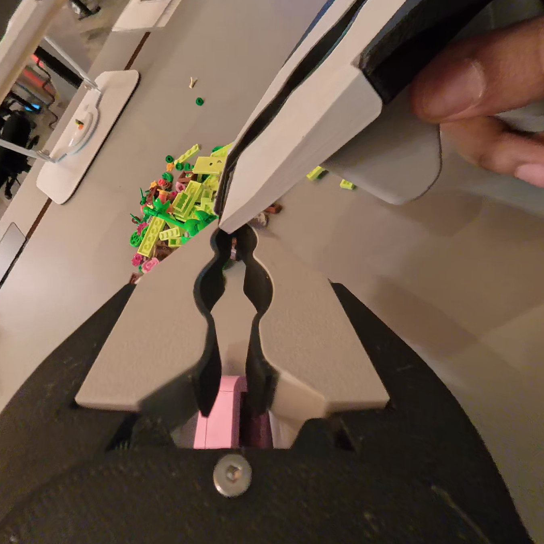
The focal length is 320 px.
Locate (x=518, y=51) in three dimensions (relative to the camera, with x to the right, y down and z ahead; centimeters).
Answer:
(6.4, -5.9, 9.0)

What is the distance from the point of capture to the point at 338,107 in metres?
0.086

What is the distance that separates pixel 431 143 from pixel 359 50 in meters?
0.046

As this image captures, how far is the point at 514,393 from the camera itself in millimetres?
148

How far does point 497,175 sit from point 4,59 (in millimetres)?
451

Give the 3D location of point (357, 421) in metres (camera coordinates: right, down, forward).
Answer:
(0.015, 0.028, 0.065)

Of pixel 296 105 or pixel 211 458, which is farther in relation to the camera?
pixel 296 105

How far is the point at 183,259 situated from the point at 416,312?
12.5 centimetres

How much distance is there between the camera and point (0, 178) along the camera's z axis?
5.454ft

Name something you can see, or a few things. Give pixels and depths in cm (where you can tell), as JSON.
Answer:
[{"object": "table", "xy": [396, 286], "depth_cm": 18.2}, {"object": "pink brick", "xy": [220, 411]}]

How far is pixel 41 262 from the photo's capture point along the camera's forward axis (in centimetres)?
40.7

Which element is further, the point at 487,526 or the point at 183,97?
the point at 183,97

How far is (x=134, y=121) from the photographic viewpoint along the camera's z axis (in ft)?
1.303

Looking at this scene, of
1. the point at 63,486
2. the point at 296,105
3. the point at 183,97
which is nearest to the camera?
the point at 63,486

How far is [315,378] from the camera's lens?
0.072 m

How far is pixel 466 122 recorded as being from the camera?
13.8 centimetres

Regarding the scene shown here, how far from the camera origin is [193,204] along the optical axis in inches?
10.22

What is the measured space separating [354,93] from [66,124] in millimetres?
631
